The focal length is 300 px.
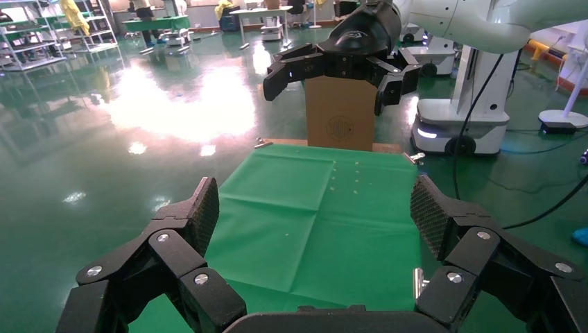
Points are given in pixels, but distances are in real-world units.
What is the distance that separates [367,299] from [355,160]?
53.2 centimetres

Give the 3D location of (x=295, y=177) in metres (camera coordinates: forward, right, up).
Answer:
(0.955, 0.001, -0.024)

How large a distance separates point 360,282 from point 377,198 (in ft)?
0.97

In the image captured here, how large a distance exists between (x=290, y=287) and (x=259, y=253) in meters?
0.12

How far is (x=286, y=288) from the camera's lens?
0.63m

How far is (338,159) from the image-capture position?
1.04 meters

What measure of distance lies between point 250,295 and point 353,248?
0.858 ft

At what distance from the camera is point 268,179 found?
3.109 feet

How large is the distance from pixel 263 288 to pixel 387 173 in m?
0.56

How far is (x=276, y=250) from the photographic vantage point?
71.2 centimetres

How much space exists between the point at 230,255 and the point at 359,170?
1.661ft

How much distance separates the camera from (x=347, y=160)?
1046 millimetres

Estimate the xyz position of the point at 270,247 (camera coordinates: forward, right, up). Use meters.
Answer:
(0.722, -0.057, -0.185)

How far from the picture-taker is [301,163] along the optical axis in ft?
3.37

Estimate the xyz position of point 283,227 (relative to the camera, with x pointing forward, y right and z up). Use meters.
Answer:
(0.775, -0.028, -0.148)

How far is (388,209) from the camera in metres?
0.84

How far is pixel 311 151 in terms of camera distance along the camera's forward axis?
1.09 m

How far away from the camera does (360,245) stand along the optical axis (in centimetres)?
72.8
